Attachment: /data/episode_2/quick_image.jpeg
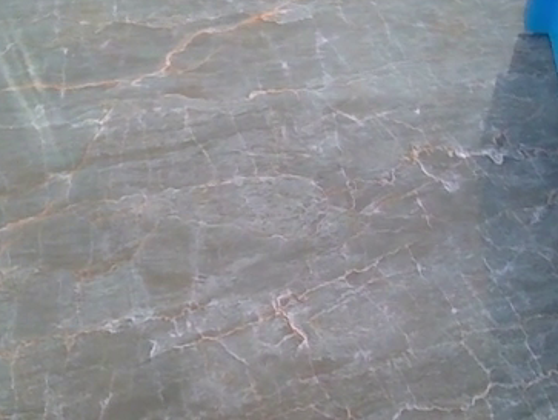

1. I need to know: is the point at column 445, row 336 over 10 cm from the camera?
yes
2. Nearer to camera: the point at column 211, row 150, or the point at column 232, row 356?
point at column 232, row 356
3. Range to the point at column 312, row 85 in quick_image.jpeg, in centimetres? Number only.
28.2
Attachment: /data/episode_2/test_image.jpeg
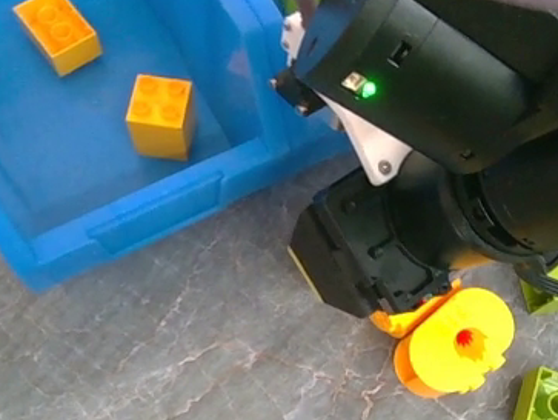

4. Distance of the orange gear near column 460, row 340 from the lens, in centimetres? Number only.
31.2
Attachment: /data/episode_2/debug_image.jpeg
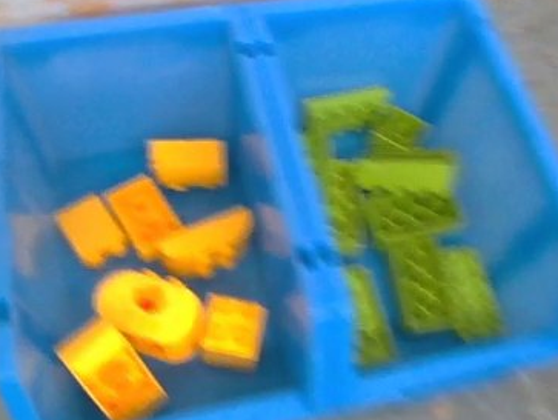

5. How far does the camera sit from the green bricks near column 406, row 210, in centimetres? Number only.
41.6
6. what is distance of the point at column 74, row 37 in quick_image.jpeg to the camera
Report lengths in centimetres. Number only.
32.7
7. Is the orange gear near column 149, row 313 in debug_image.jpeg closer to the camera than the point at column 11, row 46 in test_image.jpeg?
yes
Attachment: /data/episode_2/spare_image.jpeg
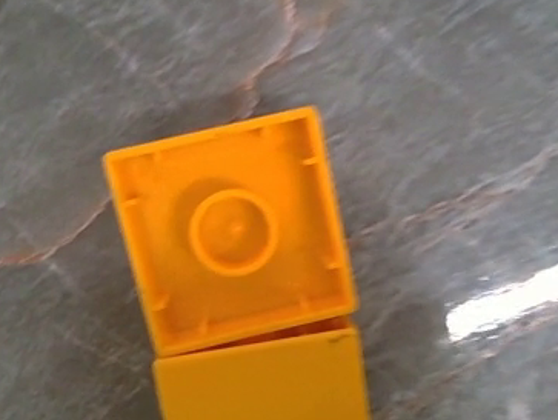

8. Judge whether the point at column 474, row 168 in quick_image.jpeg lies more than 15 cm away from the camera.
yes
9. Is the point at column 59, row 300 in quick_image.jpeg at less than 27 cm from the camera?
yes
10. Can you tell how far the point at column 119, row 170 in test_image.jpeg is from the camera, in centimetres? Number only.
37.2
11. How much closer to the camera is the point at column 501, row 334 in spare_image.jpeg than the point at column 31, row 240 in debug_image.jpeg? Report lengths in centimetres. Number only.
21.5
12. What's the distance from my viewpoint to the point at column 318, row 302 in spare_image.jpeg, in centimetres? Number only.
9.3
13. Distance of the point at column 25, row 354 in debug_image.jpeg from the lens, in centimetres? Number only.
26.7
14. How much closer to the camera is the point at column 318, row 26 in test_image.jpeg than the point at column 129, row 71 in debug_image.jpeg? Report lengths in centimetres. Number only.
20.6
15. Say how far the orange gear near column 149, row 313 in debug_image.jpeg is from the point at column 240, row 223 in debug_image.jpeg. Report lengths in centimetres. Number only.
8.2
